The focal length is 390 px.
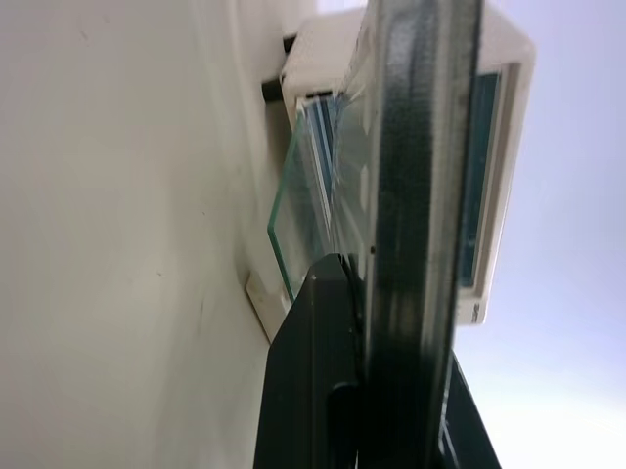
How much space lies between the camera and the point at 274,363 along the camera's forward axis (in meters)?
0.06

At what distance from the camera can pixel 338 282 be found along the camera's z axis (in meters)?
0.07

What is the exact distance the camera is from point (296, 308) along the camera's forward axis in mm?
71

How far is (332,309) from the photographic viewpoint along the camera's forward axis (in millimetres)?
68

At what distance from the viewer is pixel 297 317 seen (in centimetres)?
6.9
